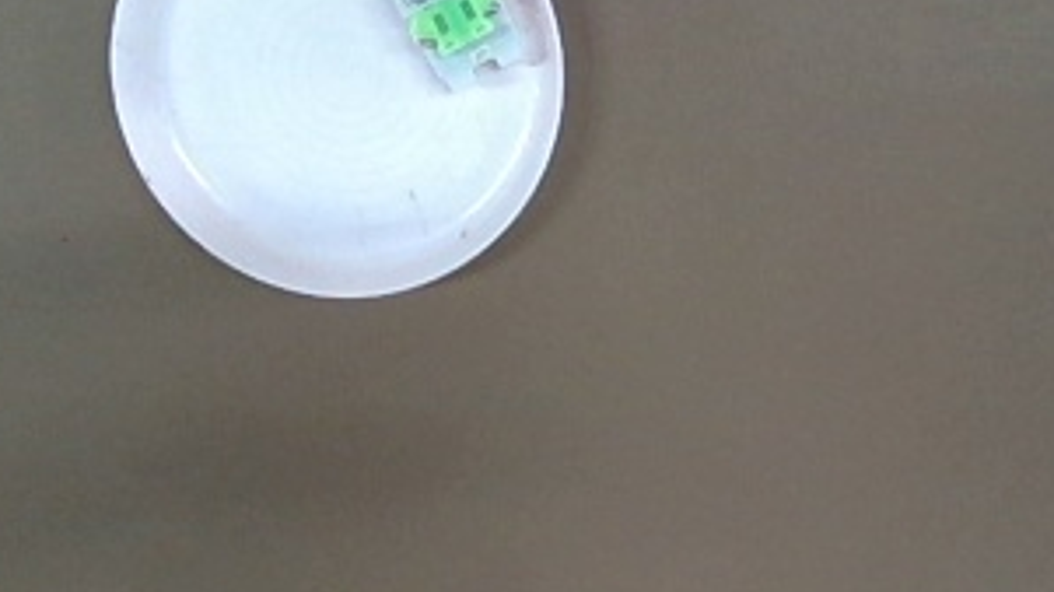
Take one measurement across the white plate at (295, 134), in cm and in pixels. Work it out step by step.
Real size: about 18.4 cm
Edges: (113, 68), (562, 68)
Apparent size = 562 - 113 = 449 px
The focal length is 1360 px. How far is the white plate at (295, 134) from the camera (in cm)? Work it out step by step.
Depth = focal length * real size / apparent size = 1360 * 18.4 / 449 = 55.7 cm
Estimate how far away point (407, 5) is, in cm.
52.7
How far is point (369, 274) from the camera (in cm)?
57.5
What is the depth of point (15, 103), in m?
0.575
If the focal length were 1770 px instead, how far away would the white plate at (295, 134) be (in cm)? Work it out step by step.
Depth = focal length * real size / apparent size = 1770 * 18.4 / 449 = 72.5 cm
